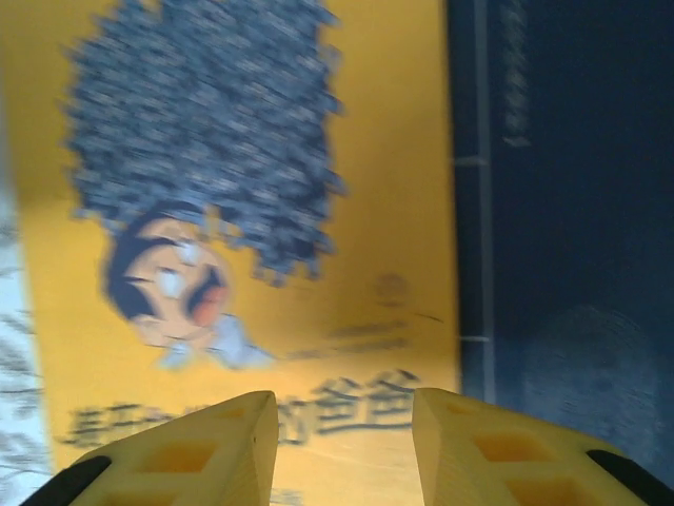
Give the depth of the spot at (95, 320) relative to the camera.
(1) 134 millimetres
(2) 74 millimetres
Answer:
1
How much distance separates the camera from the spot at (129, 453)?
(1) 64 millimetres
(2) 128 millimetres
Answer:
1
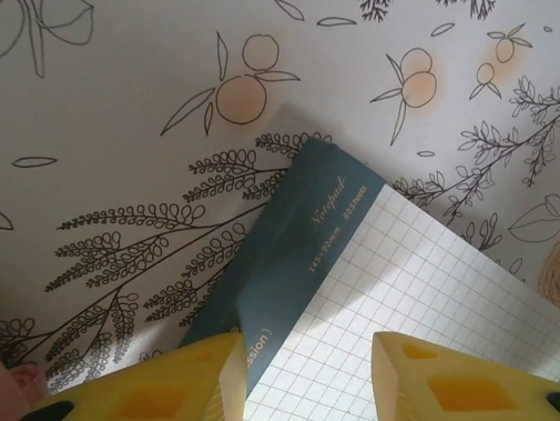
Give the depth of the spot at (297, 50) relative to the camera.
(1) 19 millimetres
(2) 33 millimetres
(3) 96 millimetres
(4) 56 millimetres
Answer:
3
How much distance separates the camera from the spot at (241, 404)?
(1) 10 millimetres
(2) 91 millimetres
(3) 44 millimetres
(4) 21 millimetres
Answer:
2
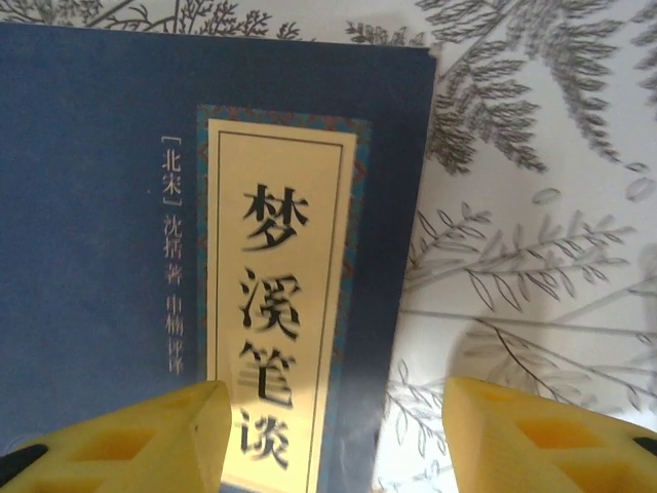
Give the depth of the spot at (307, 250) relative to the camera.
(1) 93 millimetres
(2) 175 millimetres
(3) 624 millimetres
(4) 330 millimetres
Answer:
1
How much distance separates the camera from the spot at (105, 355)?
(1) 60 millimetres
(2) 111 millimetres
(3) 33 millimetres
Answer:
2
